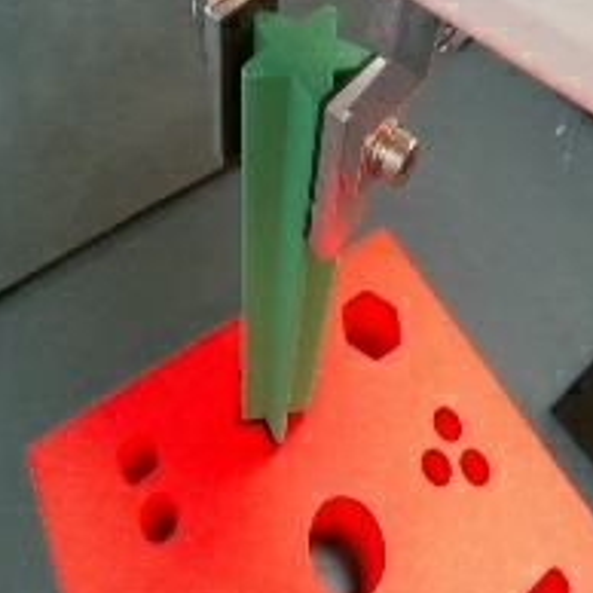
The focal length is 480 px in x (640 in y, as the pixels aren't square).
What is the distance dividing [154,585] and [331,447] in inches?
3.79

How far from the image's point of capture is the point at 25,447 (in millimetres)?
273

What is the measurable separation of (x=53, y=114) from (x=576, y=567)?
1.178 ft

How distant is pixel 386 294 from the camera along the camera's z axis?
11.46 inches

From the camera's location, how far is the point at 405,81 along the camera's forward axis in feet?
0.352

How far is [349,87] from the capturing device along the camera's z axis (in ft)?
0.368

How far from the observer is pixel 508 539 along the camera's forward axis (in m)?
0.237

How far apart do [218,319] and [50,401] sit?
114mm

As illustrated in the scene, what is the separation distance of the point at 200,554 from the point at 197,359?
7.6 cm

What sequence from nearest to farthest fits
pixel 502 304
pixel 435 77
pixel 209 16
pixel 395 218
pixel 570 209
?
pixel 209 16
pixel 502 304
pixel 395 218
pixel 570 209
pixel 435 77

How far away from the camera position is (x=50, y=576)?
0.807ft

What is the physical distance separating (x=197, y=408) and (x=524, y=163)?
0.341 m

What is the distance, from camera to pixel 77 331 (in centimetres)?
31.0

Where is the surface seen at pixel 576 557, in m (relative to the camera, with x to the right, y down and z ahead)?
(0.130, 0.091, 0.237)

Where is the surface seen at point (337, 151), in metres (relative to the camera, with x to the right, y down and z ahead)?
(0.010, -0.026, 0.113)

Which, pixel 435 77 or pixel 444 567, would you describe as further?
pixel 435 77

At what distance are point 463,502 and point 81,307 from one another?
0.251 meters

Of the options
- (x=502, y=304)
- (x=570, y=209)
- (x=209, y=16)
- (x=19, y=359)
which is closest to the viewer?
(x=209, y=16)

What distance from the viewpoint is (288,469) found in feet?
0.781

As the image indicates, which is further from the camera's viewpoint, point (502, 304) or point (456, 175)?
point (456, 175)

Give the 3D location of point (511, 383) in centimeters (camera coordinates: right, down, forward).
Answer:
(14.3, 4.3, 33.4)

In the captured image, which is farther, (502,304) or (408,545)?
(502,304)

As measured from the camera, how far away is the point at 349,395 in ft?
0.852
